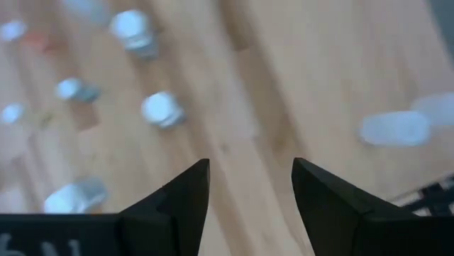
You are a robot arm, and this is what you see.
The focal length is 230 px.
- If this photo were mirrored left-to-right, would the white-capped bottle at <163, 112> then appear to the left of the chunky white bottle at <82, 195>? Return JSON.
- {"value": "yes"}
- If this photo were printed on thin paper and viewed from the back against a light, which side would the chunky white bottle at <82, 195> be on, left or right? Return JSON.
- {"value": "right"}
